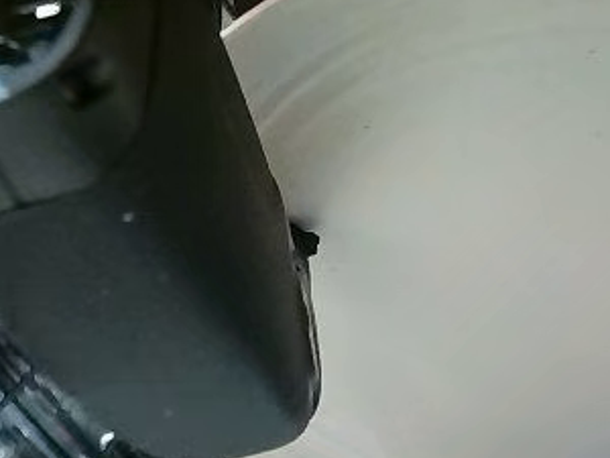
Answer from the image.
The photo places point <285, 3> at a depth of 9.1 cm.
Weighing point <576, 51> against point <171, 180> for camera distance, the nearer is point <171, 180>.
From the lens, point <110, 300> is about 6.6 cm away.
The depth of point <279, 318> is 8.1 cm.
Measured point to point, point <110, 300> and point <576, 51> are 8.1 cm apart.
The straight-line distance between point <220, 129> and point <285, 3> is 3.7 cm.
